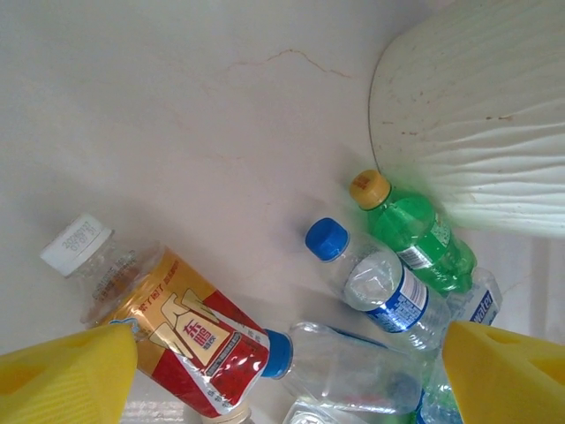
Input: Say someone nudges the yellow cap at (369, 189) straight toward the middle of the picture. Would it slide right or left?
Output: Left
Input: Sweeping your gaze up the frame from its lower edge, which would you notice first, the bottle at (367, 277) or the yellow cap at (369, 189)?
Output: The bottle
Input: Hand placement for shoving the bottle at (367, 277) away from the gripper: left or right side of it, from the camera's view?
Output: Left
